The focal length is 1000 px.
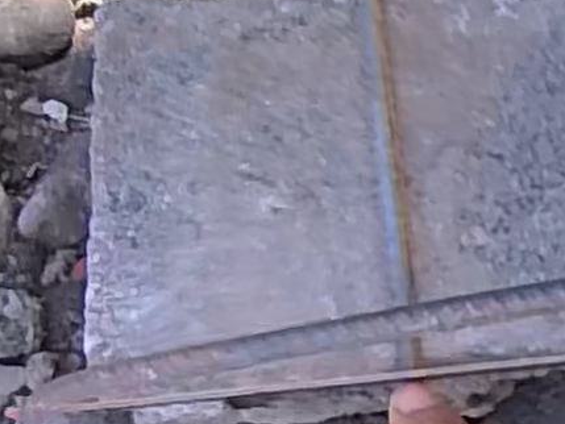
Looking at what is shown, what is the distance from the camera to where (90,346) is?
397mm

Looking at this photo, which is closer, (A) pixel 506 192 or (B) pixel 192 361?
(B) pixel 192 361

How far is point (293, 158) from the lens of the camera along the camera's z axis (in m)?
0.417

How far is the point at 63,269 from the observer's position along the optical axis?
1.774 ft

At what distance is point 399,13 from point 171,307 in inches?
6.41

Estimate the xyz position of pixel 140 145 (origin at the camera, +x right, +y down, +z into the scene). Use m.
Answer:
(-0.059, -0.028, 0.427)

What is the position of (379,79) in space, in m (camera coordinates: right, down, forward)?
(0.041, -0.055, 0.416)

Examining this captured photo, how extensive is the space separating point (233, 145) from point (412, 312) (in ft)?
0.452

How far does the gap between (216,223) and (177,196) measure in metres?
0.021

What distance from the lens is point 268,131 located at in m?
0.423

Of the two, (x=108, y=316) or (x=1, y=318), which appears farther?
(x=1, y=318)

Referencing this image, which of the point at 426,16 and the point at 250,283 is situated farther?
the point at 426,16

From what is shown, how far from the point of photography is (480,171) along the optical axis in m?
0.405

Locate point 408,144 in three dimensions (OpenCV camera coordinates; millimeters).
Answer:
(52, -28, 412)

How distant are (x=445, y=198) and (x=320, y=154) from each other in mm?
55

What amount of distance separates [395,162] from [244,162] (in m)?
0.063

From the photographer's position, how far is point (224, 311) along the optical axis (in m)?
0.394

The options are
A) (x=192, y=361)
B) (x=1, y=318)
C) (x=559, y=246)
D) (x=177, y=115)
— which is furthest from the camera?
(x=1, y=318)

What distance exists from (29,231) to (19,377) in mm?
79

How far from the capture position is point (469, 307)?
0.308 metres

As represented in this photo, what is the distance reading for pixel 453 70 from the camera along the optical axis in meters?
0.426

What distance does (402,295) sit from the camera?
38.1 centimetres

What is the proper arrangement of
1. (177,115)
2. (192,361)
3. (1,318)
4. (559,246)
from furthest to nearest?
(1,318), (177,115), (559,246), (192,361)
